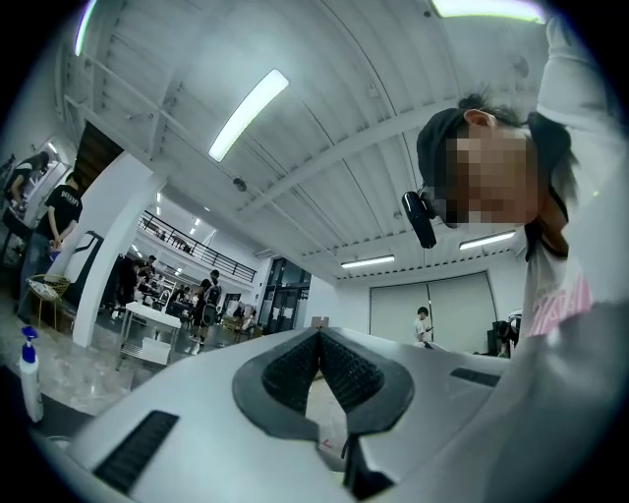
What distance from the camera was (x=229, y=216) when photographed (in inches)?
94.70

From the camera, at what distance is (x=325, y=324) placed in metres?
4.516

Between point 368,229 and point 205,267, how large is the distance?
24.714ft

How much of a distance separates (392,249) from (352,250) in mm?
900

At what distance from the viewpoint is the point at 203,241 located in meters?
6.701

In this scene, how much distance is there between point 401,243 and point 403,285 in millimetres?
2205

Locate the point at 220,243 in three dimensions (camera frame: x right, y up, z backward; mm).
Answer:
(-4912, 551, -6766)

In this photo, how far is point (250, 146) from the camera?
1.500 meters

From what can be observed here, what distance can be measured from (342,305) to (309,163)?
429.2 centimetres

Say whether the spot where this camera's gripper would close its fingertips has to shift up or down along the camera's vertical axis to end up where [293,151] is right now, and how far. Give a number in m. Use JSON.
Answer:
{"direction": "up", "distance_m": 1.263}

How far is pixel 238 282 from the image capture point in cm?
697.7

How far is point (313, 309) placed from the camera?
17.098ft

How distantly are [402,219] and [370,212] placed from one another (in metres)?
0.574

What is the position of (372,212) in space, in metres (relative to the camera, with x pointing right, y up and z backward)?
(0.882, 0.656, -2.226)

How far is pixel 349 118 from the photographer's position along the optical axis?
3.719 feet

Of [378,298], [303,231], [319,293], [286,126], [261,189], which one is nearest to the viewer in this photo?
[286,126]

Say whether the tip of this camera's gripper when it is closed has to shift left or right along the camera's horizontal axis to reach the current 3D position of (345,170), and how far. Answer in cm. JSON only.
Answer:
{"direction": "right", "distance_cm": 33.9}

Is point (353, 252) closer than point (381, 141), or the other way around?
point (381, 141)

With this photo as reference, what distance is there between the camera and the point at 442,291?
3.297 meters

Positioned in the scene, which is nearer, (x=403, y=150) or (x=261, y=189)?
(x=403, y=150)

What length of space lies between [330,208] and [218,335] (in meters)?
4.510

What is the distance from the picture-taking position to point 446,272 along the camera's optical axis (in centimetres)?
328.4

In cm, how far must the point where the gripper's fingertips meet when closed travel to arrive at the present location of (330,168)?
193.8

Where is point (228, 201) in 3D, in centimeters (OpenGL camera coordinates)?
(-161.7, 95.2, -239.0)

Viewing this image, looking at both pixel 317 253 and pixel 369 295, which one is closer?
pixel 317 253

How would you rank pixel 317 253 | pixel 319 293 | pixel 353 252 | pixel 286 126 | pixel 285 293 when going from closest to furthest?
pixel 286 126, pixel 353 252, pixel 317 253, pixel 319 293, pixel 285 293

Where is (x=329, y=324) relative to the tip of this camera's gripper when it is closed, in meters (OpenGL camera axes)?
(0.405, -2.304, -4.539)
